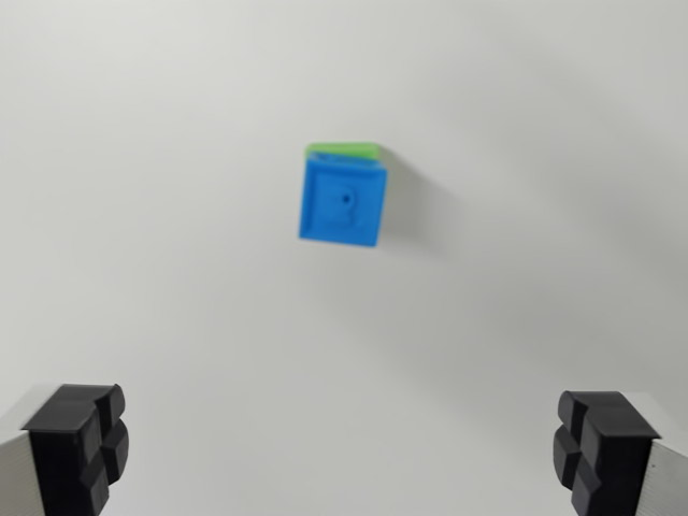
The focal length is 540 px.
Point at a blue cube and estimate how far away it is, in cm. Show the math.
Location: (345, 185)
Edge pixels: (337, 242), (348, 157)
Apparent size = sqrt((348 - 337)**2 + (242 - 157)**2) = 86 px
Actual size ~ 5.8 cm
Distance = focal length * actual size / apparent size = 540 * 5.8 / 86 = 36.4 cm
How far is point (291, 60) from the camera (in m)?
0.43
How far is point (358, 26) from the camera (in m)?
0.42
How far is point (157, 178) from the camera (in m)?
0.46
